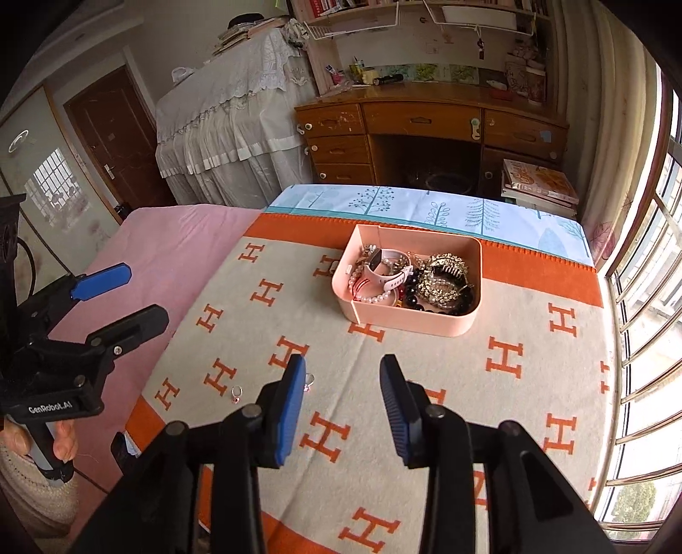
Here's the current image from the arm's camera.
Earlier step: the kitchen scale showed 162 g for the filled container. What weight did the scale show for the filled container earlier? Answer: The scale showed 162 g.
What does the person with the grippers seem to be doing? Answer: Sorting jewelry into a container.
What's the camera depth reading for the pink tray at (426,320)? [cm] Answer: 27.1 centimeters
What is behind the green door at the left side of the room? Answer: The door is brown, and it's closed.
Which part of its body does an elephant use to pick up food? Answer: Its trunk.
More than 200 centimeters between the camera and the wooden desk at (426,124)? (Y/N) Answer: N
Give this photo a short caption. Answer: Robot grippers over a patterned cloth in a bedroom
